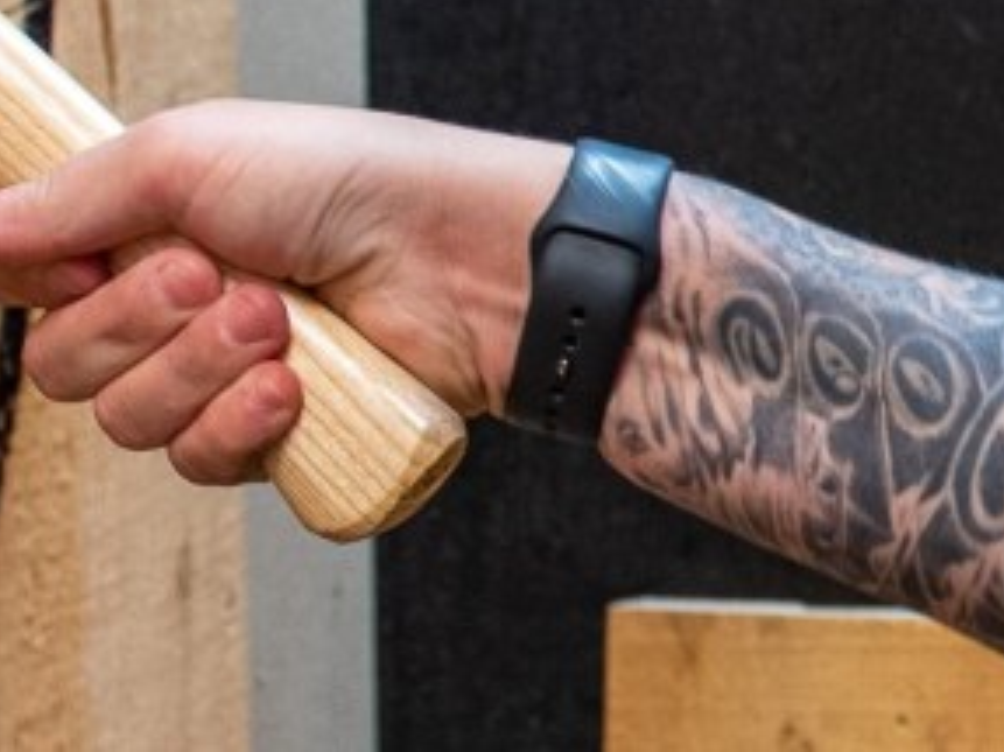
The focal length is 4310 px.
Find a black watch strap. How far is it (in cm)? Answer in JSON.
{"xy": [585, 288], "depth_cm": 106.1}
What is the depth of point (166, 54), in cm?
137.0
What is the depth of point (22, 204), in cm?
100.6
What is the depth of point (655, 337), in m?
1.073
